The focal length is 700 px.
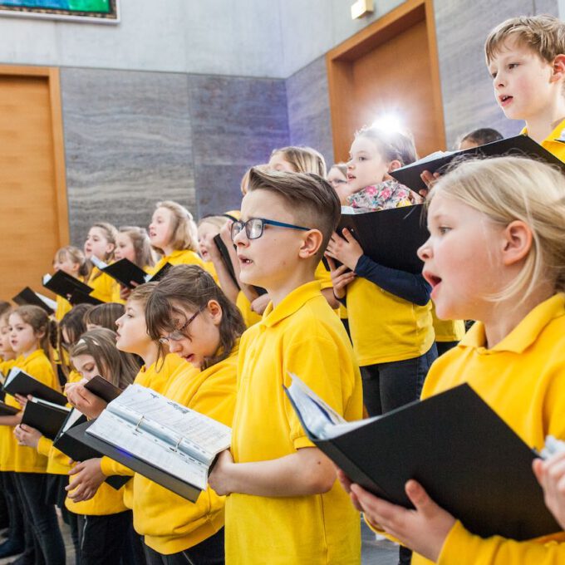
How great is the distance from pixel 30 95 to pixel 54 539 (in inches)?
189

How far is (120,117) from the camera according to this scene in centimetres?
693

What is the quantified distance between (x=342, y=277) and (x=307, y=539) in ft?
3.75

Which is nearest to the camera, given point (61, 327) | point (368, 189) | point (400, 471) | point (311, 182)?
point (400, 471)

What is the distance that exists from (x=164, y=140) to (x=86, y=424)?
543cm

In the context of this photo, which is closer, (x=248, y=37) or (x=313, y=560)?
(x=313, y=560)

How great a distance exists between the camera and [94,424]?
1.50m

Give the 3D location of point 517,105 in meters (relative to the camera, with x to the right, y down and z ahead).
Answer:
(0.67, -0.50, 1.98)

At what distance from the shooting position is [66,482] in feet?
10.3

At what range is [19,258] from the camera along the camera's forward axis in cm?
667

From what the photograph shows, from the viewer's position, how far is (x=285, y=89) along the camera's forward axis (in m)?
7.61

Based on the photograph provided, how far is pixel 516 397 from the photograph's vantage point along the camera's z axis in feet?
3.26

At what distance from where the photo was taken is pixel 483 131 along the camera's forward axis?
3207mm

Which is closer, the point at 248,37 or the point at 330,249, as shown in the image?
the point at 330,249

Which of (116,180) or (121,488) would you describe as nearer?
(121,488)

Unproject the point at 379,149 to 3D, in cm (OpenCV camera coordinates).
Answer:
(37, -50, 264)

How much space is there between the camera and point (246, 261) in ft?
5.40

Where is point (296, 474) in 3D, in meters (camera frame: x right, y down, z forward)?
(0.03, 0.38, 1.37)

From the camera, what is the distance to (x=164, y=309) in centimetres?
204

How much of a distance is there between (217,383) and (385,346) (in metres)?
0.70

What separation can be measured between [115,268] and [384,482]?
2801mm

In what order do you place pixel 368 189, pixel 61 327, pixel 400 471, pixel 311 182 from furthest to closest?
pixel 61 327 → pixel 368 189 → pixel 311 182 → pixel 400 471

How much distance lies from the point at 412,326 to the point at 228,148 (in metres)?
5.27
